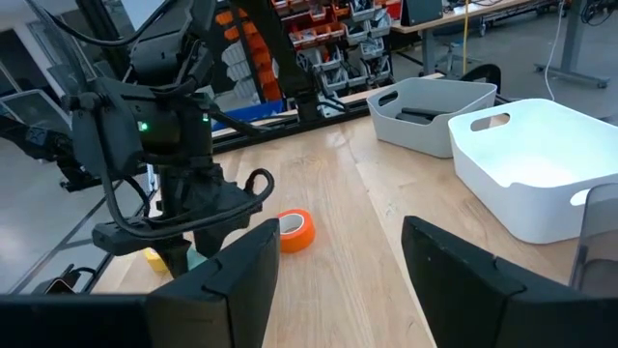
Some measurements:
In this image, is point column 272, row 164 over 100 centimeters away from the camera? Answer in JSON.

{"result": false}

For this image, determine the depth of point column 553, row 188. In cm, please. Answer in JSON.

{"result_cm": 28.1}

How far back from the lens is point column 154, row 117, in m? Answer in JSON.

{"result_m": 0.261}

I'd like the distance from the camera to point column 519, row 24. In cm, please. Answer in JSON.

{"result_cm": 456.0}

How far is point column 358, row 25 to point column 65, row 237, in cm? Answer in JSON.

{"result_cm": 261.7}

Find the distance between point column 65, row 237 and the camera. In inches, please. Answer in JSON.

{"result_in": 89.6}

